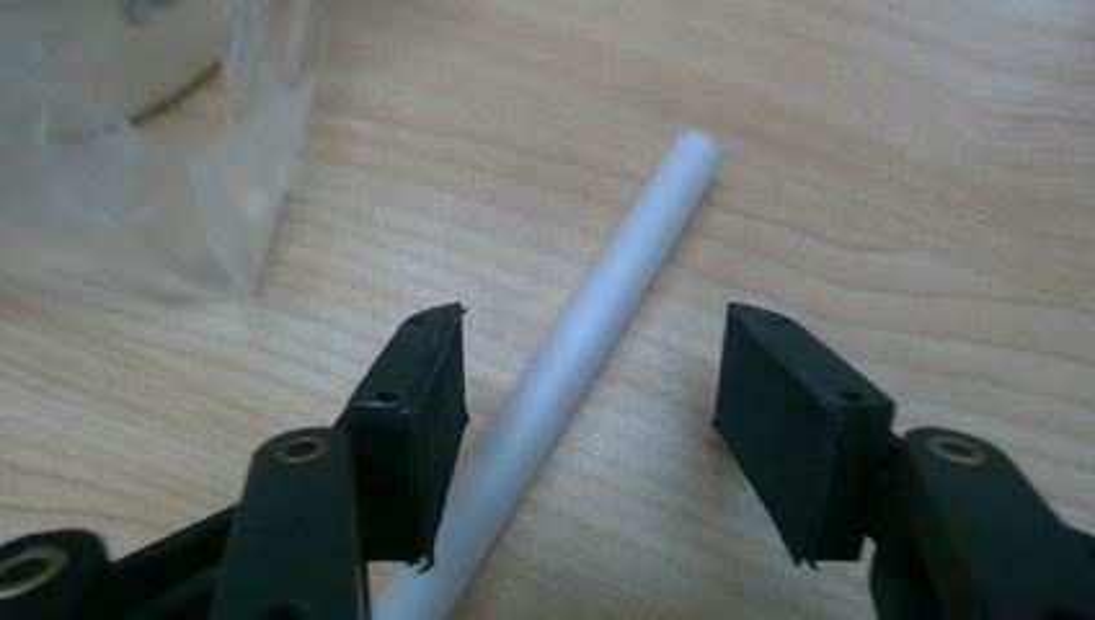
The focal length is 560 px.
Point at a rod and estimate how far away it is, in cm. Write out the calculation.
Position in the image: (569, 375)
Edge pixels: (528, 369), (579, 400)
Span in pixels = √((579 − 528)² + (400 − 369)²) = 60 px
True span ≈ 1.2 cm
Depth = focal length × true span ÷ span in pixels = 560 × 1.2 ÷ 60 = 11.2 cm
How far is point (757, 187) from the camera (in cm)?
13.7
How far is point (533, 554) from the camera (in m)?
0.109
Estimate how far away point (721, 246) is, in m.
0.131
